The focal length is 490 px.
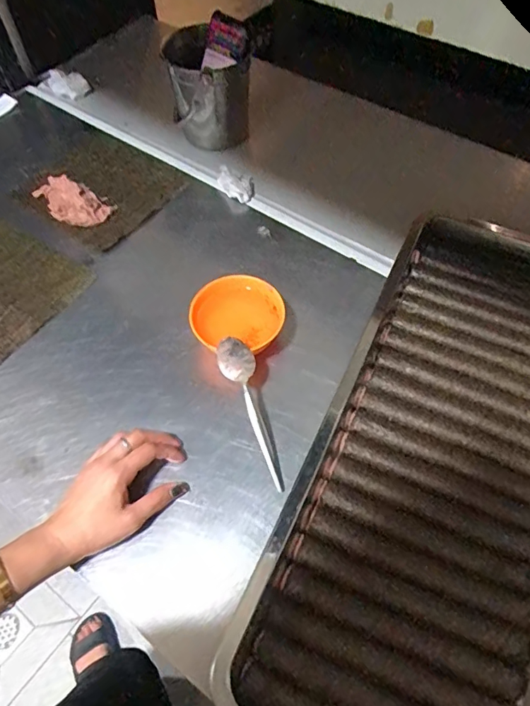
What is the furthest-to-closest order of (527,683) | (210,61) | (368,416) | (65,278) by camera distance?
(210,61), (65,278), (368,416), (527,683)

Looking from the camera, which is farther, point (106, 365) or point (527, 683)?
point (106, 365)

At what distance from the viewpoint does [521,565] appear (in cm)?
42.5

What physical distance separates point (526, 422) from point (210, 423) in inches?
12.98

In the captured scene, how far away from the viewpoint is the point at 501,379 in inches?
20.68

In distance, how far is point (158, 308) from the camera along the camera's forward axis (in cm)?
63.8

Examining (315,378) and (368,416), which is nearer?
(368,416)

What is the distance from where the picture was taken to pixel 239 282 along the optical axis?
55.1cm

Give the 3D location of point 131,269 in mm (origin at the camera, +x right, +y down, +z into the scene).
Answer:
(-181, -114, 662)

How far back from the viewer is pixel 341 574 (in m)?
0.425

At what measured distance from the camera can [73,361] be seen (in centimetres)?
58.4

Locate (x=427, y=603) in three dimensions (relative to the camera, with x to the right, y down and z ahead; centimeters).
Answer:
(13.8, 21.2, 41.1)

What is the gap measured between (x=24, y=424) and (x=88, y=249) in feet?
0.838

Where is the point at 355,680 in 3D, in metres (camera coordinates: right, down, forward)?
(0.071, 0.258, 0.382)

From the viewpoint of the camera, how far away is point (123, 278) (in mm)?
655

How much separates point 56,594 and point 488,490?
1.079 meters

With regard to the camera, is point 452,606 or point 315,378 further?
point 315,378

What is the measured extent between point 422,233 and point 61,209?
0.482 metres

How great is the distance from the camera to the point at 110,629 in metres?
1.108

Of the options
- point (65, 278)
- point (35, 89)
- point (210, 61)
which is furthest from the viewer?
point (35, 89)

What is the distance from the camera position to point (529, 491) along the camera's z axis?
1.507 feet

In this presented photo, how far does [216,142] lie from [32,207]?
0.993 ft

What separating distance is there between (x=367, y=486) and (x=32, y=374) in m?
0.400
